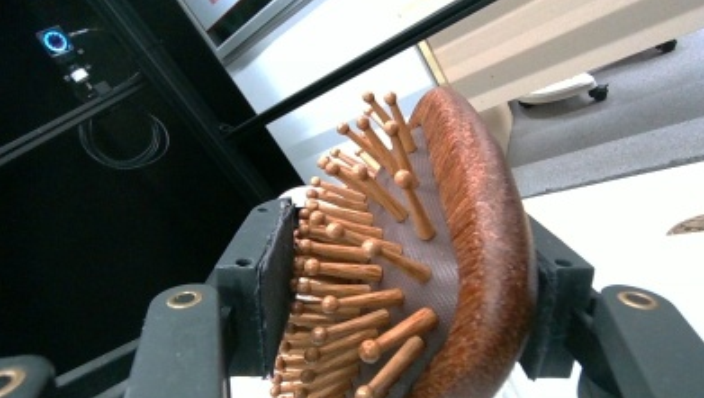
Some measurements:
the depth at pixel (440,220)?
Estimated at 3.8 inches.
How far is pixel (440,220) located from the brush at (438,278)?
My estimate is 0.6 inches.
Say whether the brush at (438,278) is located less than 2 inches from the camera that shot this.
Nope
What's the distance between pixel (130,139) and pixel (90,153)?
It's about 5.2 inches.
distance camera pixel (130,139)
Pixel (130,139) sits about 52.5 inches away.
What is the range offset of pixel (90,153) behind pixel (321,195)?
43.7 inches behind.
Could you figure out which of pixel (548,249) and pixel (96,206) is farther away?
Pixel (96,206) is further.
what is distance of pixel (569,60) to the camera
Around 44.6 inches.
